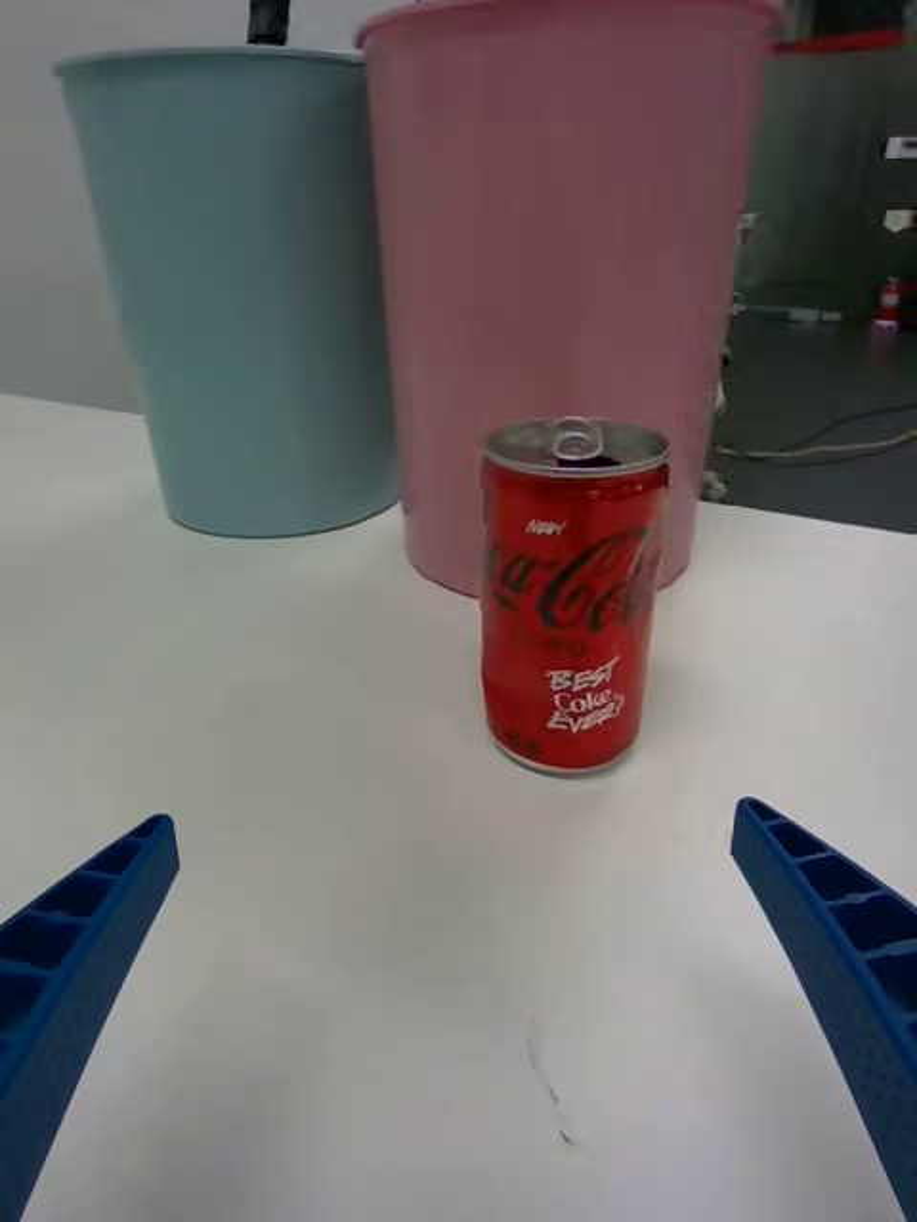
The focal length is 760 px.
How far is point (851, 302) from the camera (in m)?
5.76
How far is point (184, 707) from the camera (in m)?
0.28
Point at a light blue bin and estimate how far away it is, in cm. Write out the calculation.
Pixel: (237, 231)
Endpoints: (208, 49), (249, 534)
Size in the image = √((249 - 208)² + (534 - 49)²) = 487 px
Actual size ≈ 21.8 cm
Distance from the camera = focal length · actual size / size in the image = 760 · 21.8 / 487 = 34.0 cm
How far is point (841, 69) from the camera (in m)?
5.31
